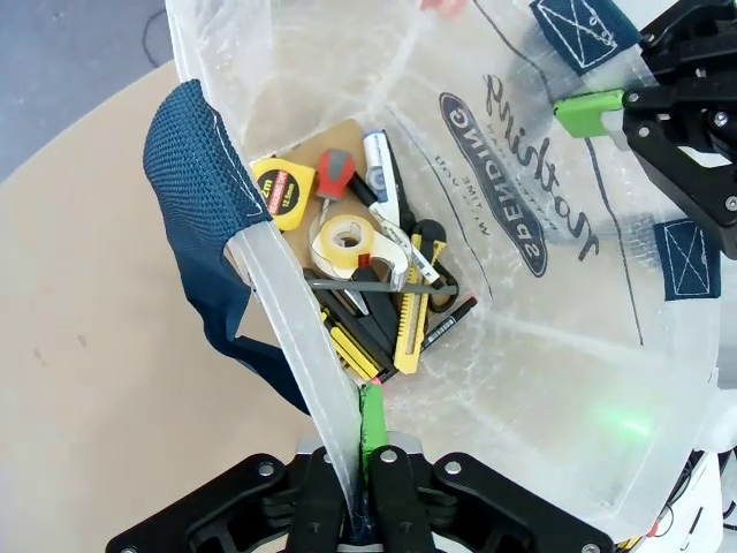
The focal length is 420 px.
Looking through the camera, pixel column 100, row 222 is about 33.6 cm away.
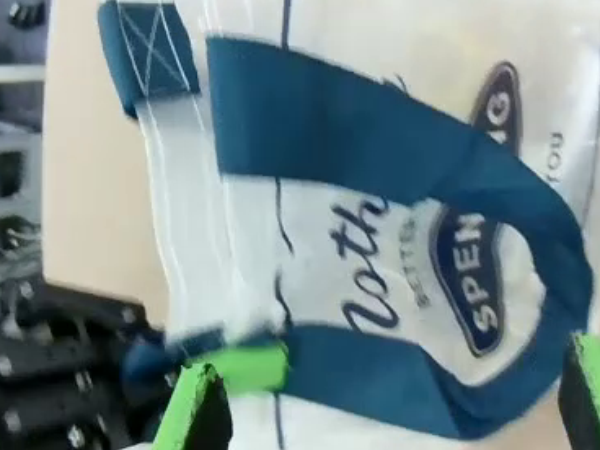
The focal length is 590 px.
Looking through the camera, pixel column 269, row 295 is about 21.3 cm away.
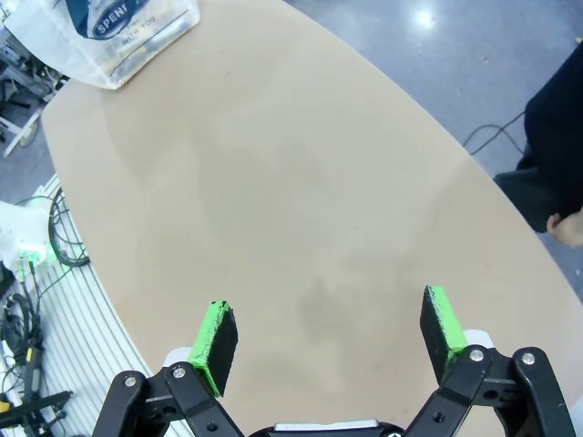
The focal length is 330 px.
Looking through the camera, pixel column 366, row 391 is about 41.6 cm away.
